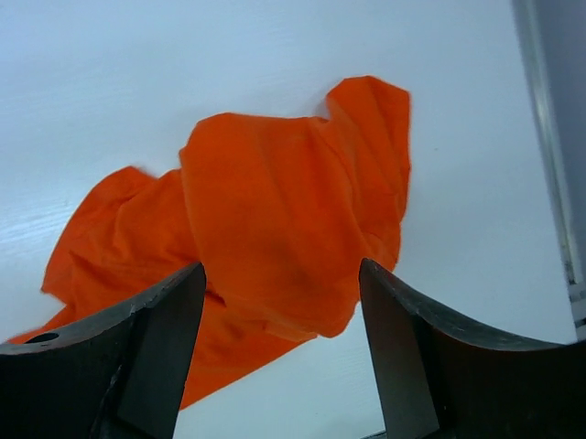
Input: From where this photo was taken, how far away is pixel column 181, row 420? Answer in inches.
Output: Close to 12.7 in.
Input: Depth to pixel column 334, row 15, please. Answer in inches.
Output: 12.9 in from the camera.
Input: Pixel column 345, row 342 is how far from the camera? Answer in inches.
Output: Roughly 13.4 in.
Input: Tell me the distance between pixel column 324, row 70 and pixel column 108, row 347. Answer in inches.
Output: The distance is about 12.2 in.
